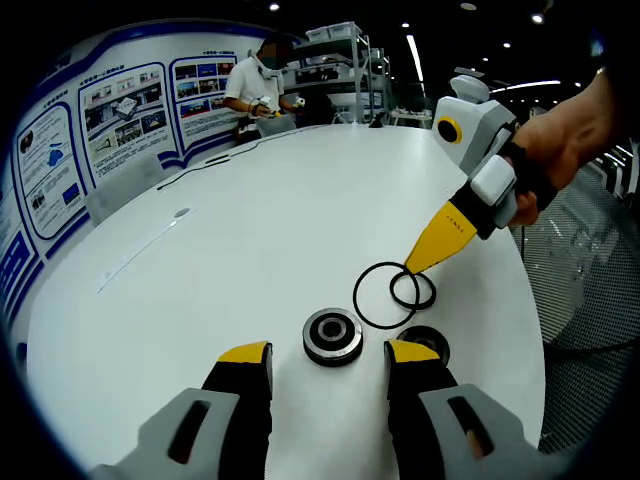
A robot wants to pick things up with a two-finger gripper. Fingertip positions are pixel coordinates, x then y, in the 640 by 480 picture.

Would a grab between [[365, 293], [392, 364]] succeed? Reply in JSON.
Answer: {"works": false, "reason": "misses"}

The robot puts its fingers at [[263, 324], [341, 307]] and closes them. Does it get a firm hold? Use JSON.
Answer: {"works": false, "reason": "slips"}

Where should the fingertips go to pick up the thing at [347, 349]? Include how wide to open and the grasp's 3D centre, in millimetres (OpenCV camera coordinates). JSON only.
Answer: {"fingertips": [[291, 343], [373, 334]], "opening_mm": 63, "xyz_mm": [6, 72, 148]}

